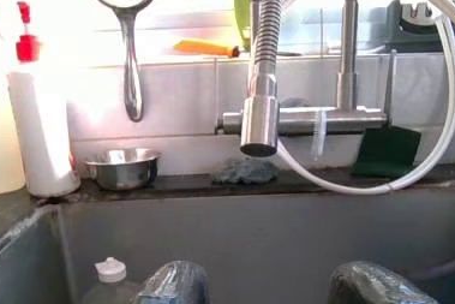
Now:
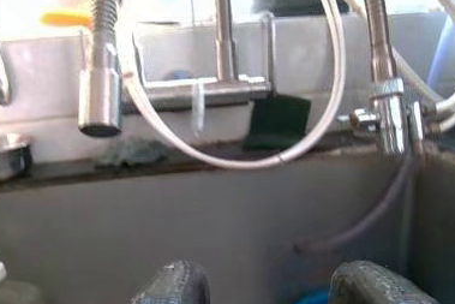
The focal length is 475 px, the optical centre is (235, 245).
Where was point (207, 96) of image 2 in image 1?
[328, 124]
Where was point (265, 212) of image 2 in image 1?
[369, 237]
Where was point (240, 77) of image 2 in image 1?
[358, 107]
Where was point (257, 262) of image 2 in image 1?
hidden
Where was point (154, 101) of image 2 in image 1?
[275, 125]
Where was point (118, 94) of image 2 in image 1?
[275, 118]
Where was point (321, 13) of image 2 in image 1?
[438, 50]
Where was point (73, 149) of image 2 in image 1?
[193, 165]
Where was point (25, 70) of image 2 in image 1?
[158, 91]
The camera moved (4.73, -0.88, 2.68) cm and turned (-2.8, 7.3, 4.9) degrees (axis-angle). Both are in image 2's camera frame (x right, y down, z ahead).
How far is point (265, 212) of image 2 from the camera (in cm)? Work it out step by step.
In image 1: (369, 237)
Lens distortion: small
With the camera's turn undone = (369, 237) rotated by (2.8, -7.3, -4.9) degrees = (304, 206)
Shift in x = 304 - 265 = 39 px
Pixels from centre = 304 - 235 = 69 px
Depth = (focal length * move right - pixels from centre * move ahead) / shift = (475 * 4.73 - 69 * 2.68) / 39 = (2246.75 - 184.92) / 39 = 2061.83 / 39 = 52.9 cm
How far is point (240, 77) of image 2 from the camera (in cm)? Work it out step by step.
In image 1: (358, 107)
Lens distortion: small
With the camera's turn undone = (358, 107) rotated by (2.8, -7.3, -4.9) degrees = (284, 78)
Shift in x = 284 - 240 = 44 px
Pixels from centre = 284 - 235 = 49 px
Depth = (focal length * move right - pixels from centre * move ahead) / shift = (475 * 4.73 - 49 * 2.68) / 44 = (2246.75 - 131.32) / 44 = 2115.43 / 44 = 48.1 cm
